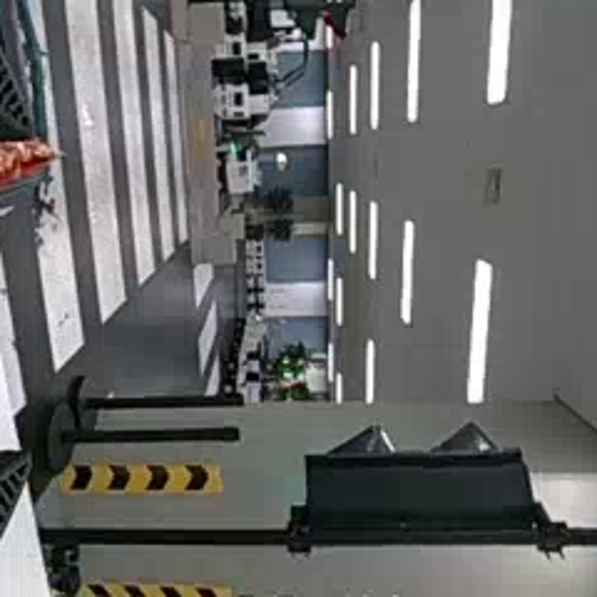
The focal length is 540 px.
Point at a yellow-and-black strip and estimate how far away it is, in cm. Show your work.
Location: (172, 478)
Edges: (60, 480), (220, 480)
Apparent size = 220 − 60 = 160 px
Real size ≈ 77.2 cm
Distance = focal length × real size / apparent size = 540 × 77.2 / 160 = 260.6 cm
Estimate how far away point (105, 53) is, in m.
3.48
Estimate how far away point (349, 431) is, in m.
2.90
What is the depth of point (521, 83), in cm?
348.6
